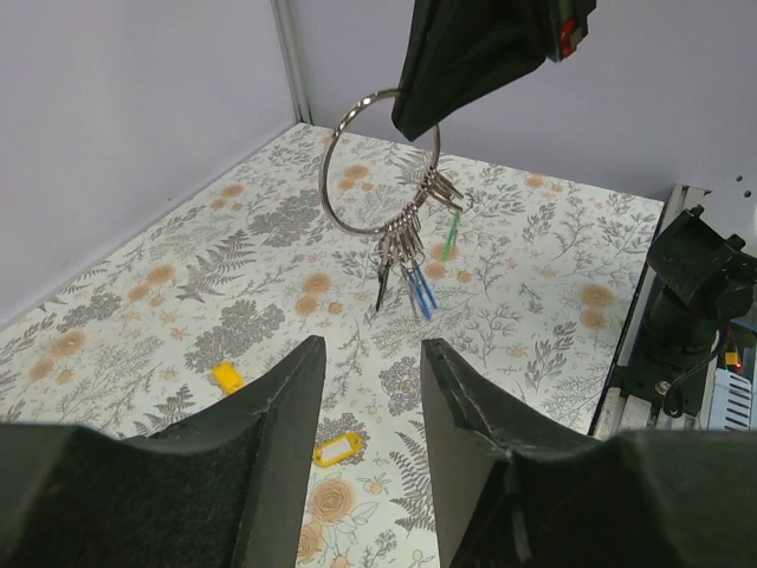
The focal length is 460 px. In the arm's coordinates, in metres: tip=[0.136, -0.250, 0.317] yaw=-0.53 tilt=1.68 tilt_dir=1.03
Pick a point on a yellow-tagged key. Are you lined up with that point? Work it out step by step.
Yellow-tagged key: pixel (348, 444)
Spot straight below the gripper: below the image
Error right in the image ≈ -0.049 m
Error up in the image ≈ 0.128 m
Image right, in the arm's axes = (cos(yaw), sin(yaw)) = (cos(-0.53), sin(-0.53)) = (0.863, -0.506)
Image up, in the arm's axes = (-sin(yaw), cos(yaw)) = (0.506, 0.863)
Move = error right · image right + error up · image up = -0.049 · (0.863, -0.506) + 0.128 · (0.506, 0.863) = (0.022, 0.135) m
New position = tip + move = (0.136, -0.250) + (0.022, 0.135) = (0.158, -0.115) m
Distance to move = √(0.022² + 0.135²) = 0.137 m
Lined up (within 0.02 m)? 0.137 ≥ 0.02, so no
